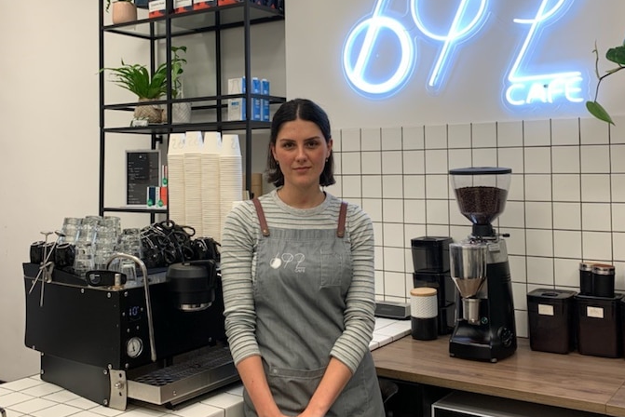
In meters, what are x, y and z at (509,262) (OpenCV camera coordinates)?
(0.71, 0.20, 2.44)

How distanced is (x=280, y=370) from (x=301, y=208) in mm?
416

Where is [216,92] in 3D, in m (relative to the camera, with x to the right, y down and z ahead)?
(-0.49, -0.60, 3.53)

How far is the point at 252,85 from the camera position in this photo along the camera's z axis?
126 inches

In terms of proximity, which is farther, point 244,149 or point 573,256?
point 244,149

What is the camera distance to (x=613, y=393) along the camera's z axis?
1.86 m

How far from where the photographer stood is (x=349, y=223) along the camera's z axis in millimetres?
1791

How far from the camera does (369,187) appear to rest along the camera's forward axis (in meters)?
2.97

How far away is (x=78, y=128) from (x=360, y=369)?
291 cm

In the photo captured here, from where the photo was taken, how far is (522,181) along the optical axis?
101 inches

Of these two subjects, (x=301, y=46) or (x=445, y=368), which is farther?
(x=301, y=46)

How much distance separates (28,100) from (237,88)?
179cm

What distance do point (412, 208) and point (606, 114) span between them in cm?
86

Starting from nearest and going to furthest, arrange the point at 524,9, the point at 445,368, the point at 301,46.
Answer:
the point at 445,368 → the point at 524,9 → the point at 301,46

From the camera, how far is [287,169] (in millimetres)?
1723

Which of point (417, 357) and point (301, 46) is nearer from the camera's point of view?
point (417, 357)

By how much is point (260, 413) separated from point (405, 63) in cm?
171

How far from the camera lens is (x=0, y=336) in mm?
4504

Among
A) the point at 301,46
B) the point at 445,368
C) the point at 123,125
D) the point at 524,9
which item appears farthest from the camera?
the point at 123,125

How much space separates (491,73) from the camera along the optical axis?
263cm

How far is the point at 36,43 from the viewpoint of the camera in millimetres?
4262

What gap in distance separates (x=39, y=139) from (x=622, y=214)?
3394 mm

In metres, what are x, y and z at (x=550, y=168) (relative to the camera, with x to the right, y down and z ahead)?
(0.87, -0.15, 2.50)
